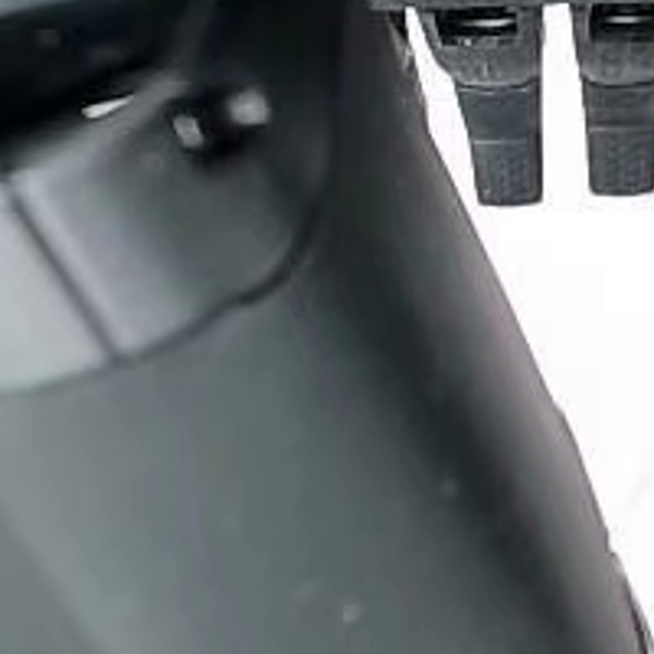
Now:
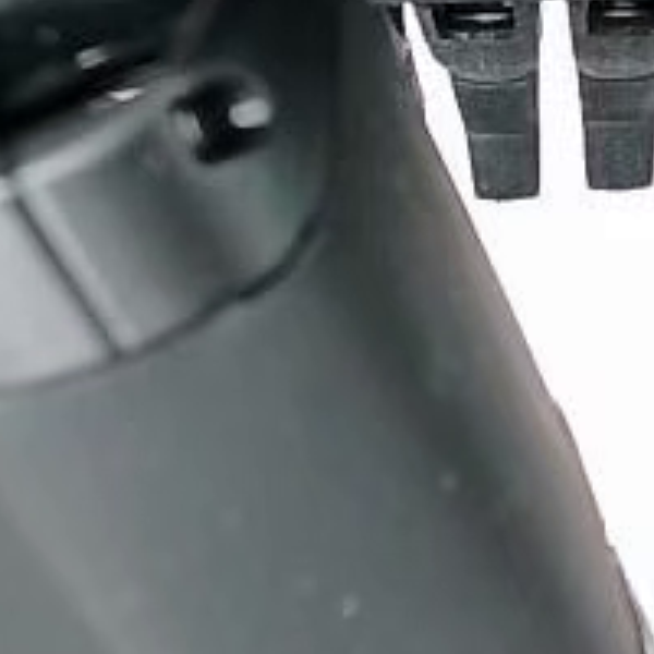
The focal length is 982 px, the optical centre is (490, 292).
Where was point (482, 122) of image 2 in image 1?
on the gripper
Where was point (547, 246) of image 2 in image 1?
hidden
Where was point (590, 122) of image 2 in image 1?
on the gripper
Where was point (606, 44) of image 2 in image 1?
on the gripper
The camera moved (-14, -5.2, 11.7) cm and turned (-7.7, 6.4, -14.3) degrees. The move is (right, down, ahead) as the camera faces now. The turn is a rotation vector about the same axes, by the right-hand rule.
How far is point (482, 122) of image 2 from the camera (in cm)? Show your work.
Same point in image 1: it moves with the camera, so can't triangulate
Depth ≈ 15.9 cm
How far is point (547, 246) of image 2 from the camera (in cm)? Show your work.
Same point in image 1: hidden, so can't triangulate
Depth ≈ 57.0 cm
